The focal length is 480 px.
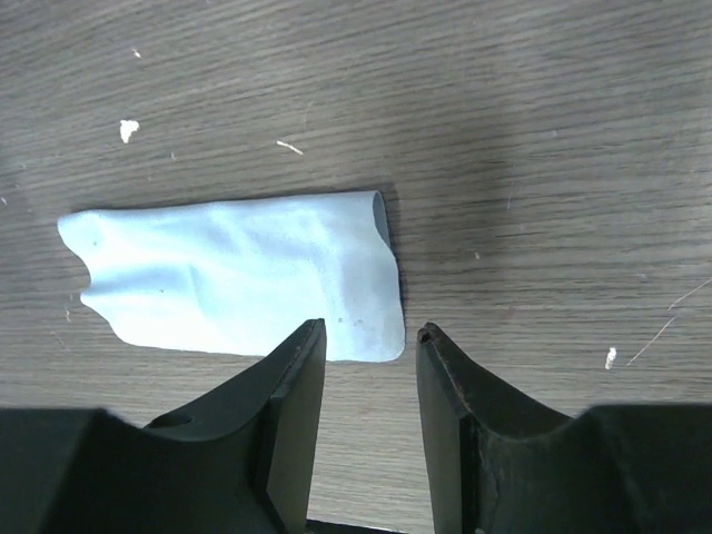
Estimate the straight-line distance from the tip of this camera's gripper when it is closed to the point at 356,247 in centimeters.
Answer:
2.9

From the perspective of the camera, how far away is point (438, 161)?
0.473 ft

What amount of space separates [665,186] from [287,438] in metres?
0.117

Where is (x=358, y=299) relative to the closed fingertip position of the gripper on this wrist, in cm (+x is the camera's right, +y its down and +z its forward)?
(-0.2, -0.8, 2.2)

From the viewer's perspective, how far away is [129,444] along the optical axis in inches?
1.54

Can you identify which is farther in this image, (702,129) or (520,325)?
(520,325)

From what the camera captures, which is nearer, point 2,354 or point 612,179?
point 612,179

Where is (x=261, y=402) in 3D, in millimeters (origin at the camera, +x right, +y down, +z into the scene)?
(-16, 23, 84)

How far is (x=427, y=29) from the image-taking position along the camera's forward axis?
0.131 m

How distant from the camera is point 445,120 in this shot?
13.9 centimetres

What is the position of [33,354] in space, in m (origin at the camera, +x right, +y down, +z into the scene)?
(-0.167, 0.045, 0.255)

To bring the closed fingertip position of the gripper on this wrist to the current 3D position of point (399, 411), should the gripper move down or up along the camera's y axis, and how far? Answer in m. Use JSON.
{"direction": "down", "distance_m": 0.037}

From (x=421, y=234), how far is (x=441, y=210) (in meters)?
0.010

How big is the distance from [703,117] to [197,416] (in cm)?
13.4

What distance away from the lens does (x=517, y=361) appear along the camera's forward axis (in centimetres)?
16.2

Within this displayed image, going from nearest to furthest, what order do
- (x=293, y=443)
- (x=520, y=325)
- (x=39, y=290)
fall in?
(x=293, y=443) < (x=520, y=325) < (x=39, y=290)

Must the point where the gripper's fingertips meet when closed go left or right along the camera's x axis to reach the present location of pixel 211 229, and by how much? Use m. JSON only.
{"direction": "left", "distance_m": 0.056}

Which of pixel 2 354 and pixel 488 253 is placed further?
pixel 2 354

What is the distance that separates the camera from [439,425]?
88 mm

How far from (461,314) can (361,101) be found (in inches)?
2.99

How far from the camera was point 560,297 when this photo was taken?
14.8cm

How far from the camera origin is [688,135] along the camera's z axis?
119 millimetres

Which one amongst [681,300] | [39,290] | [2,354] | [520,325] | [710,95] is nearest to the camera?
[710,95]

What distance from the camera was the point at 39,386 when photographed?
265mm

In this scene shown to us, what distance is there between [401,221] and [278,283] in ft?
0.173

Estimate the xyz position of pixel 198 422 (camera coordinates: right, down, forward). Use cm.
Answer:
(-2.3, 2.3, 7.2)

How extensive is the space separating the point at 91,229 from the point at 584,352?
7.50 inches
